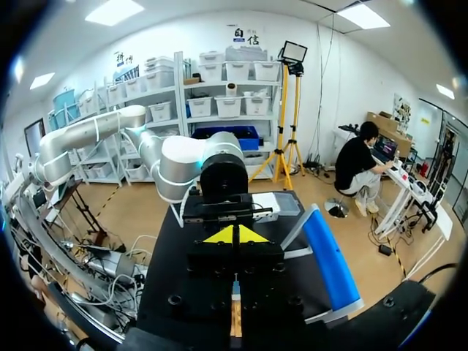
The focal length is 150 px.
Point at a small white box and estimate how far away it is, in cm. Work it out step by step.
Location: (228, 105)
Edges: (217, 107), (240, 107)
Apparent span = 240 − 217 = 23 px
Real span ≈ 24.8 cm
Depth = focal length × real span ÷ apparent span = 150 × 24.8 ÷ 23 = 161.7 cm
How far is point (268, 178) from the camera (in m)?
2.251
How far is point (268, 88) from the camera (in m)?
1.877
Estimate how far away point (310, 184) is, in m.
2.161
